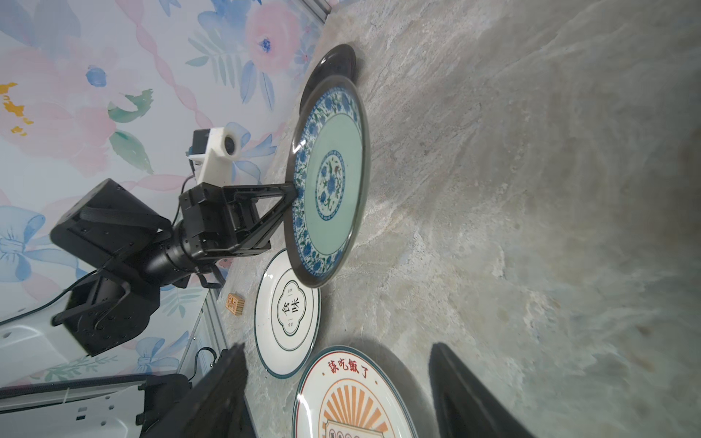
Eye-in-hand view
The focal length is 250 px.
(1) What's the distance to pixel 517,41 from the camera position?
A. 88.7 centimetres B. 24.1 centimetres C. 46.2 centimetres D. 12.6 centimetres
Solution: B.
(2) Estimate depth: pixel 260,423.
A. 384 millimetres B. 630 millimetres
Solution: A.
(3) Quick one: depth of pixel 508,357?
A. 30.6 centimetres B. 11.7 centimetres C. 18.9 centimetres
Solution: C.
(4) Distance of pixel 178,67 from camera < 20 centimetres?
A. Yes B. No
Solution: B.
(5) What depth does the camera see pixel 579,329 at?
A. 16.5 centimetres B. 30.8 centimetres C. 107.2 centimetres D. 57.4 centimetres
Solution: A.
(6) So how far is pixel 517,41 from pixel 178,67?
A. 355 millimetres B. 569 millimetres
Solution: B.
